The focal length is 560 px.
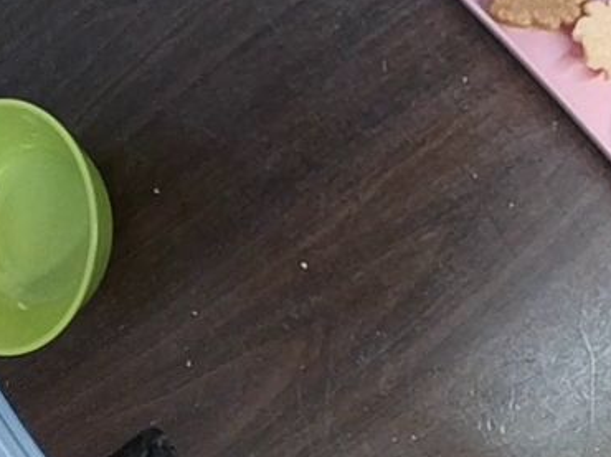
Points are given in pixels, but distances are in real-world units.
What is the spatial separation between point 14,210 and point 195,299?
0.357ft

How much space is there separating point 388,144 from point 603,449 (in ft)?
0.636

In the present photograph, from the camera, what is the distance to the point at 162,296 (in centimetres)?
27.1

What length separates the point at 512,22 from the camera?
0.777 ft

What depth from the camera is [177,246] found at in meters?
0.270

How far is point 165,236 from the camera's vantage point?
0.889ft

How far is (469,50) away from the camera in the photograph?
9.96 inches

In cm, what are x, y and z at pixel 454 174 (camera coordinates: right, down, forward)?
(7.0, -2.5, 25.4)

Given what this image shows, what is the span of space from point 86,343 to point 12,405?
2.69 inches

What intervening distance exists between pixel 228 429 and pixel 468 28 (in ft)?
0.763

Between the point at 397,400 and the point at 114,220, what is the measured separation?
16.5 centimetres

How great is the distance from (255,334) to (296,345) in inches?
0.81

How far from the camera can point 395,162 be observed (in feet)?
0.845

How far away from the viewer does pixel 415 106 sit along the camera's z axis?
0.256 meters

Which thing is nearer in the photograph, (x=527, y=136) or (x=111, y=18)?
(x=527, y=136)

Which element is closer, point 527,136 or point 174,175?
point 527,136

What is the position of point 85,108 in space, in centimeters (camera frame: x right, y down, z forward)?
(-11.8, -6.1, 27.7)

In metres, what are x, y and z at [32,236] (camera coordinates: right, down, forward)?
(-0.143, 0.006, 0.269)

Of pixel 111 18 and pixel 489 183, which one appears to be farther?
pixel 111 18

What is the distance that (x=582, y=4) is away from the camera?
0.236m

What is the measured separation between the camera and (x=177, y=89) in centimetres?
27.0
